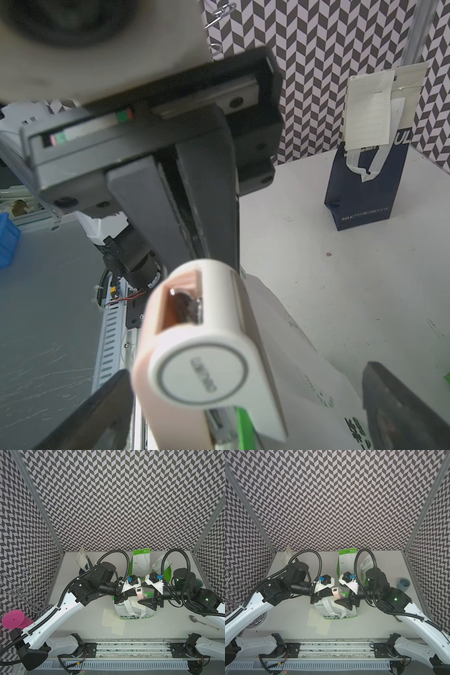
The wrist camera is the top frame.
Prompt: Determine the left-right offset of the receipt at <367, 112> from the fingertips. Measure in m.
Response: Right: 0.208 metres.

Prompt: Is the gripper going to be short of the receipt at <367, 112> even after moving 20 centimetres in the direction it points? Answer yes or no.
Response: Yes.

